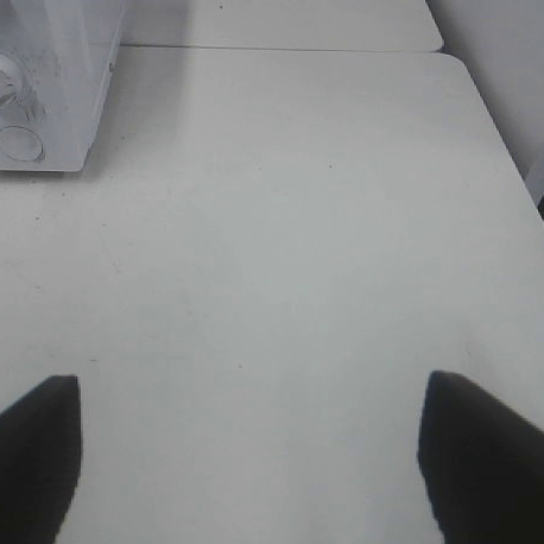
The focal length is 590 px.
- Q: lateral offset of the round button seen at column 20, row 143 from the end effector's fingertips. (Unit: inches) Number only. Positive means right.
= -7.1
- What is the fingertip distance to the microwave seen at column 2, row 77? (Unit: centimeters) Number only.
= 39.1
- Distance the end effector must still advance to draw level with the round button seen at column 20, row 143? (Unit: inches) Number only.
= 15.5
